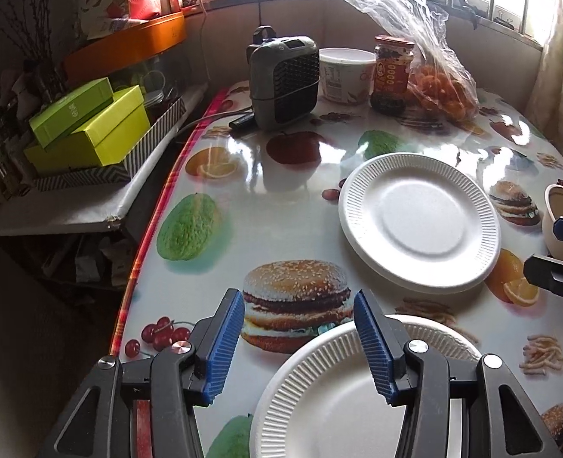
viewer distance to the spot at (408, 165):
27.3 cm
more distant: the spot at (283, 215) or the spot at (377, 91):
the spot at (377, 91)
further back: the spot at (285, 312) or the spot at (417, 159):
the spot at (417, 159)
the spot at (110, 314)/the spot at (452, 286) farther from lens:
the spot at (110, 314)
dist the spot at (408, 165) to the spot at (285, 312):
21.2 cm
